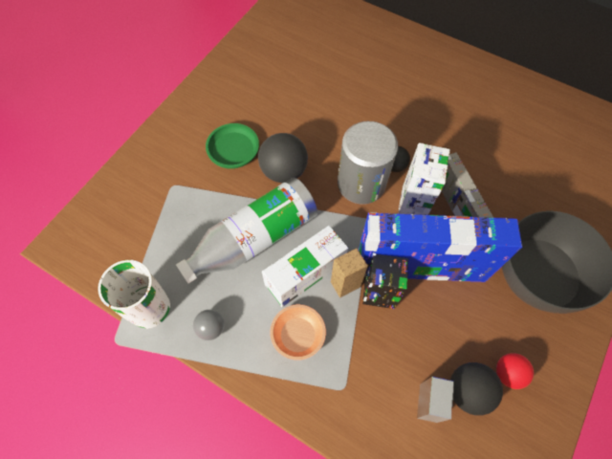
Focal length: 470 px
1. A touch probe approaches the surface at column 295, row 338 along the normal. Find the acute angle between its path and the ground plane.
90 degrees
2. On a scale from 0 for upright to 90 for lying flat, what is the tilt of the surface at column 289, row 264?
90 degrees
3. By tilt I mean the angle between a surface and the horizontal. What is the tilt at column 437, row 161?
0 degrees
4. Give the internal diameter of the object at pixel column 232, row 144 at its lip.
0.075 m
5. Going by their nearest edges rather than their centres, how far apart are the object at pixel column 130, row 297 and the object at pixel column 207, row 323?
0.042 m
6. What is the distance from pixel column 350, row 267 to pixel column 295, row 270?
0.074 m
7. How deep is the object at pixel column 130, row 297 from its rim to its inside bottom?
0.089 m
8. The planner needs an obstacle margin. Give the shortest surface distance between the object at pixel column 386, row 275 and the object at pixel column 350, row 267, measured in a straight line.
0.005 m
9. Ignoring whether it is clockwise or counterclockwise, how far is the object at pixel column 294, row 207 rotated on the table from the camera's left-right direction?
36 degrees
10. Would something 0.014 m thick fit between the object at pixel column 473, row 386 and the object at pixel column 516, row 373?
Nope
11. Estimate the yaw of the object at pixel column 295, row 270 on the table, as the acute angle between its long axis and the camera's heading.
52 degrees
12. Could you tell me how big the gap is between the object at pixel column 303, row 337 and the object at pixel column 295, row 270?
0.007 m
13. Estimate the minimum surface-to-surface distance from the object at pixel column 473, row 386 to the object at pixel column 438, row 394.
0.005 m
